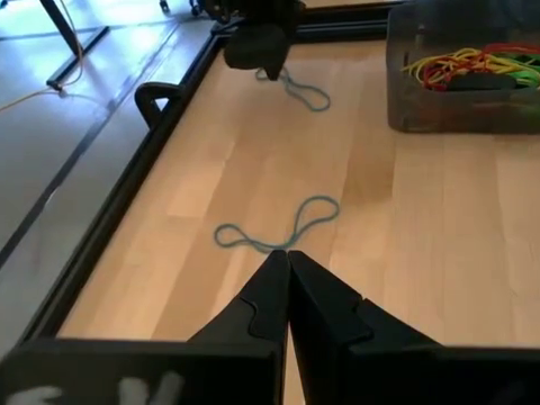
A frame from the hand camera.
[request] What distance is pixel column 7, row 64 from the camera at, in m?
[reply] 2.833
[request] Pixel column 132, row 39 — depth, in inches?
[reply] 105.9
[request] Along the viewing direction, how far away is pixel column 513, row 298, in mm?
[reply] 292
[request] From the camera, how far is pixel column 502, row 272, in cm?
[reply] 30.5
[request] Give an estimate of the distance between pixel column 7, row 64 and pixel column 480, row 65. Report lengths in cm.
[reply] 354.9
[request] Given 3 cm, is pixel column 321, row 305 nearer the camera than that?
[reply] No.
